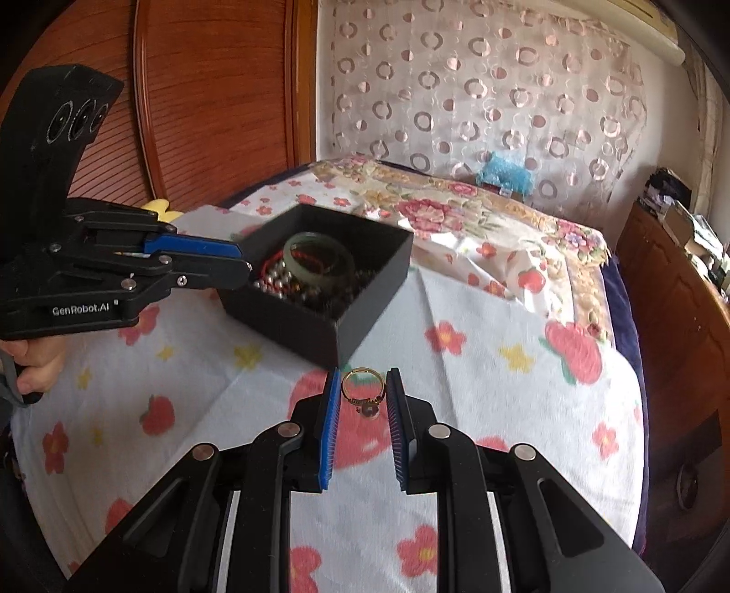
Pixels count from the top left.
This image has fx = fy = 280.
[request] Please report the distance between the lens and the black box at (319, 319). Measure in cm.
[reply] 16.2 cm
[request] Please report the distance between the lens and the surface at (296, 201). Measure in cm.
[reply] 91.7 cm
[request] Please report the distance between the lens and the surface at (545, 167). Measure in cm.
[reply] 140.2 cm
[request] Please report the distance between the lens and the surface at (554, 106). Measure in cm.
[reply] 110.6 cm
